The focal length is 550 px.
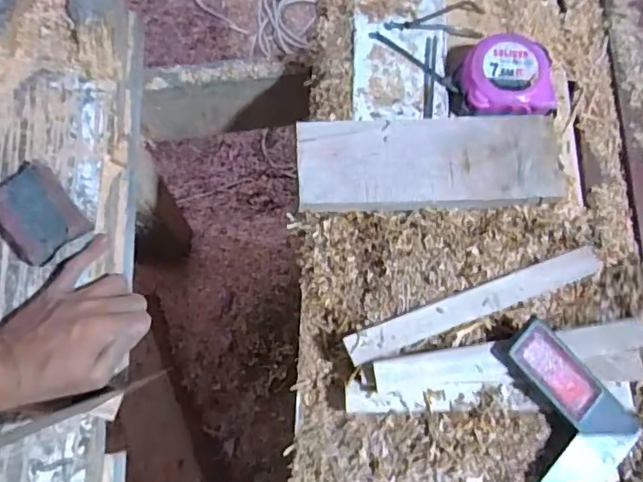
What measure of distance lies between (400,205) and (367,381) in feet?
0.477

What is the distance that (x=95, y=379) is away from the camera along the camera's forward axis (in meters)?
0.404

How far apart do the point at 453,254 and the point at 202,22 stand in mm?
969

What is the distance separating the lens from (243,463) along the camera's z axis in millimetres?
834

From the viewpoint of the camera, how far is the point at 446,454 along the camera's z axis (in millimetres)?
413

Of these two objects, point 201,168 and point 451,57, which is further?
point 201,168

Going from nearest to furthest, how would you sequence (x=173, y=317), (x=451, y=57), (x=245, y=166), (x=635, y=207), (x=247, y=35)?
1. (x=635, y=207)
2. (x=451, y=57)
3. (x=173, y=317)
4. (x=245, y=166)
5. (x=247, y=35)

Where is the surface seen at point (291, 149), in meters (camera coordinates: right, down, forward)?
(-0.061, -0.186, 1.103)

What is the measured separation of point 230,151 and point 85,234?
0.675 meters

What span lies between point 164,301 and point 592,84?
70.5 cm

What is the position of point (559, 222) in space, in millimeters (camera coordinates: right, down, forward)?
(207, -16, 474)

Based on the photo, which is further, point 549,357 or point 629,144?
point 629,144

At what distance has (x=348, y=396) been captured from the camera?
0.424 meters

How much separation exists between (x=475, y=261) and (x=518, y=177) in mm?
81

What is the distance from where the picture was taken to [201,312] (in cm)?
89.2

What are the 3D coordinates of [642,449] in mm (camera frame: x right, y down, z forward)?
(249, 162, 423)

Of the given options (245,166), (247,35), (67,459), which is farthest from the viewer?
(247,35)

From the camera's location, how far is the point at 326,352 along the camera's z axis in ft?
1.487

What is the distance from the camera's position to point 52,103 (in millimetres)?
496

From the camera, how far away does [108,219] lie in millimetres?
484

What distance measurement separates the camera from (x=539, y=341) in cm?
41.5

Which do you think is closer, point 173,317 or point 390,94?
point 390,94

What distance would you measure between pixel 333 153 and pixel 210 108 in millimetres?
218
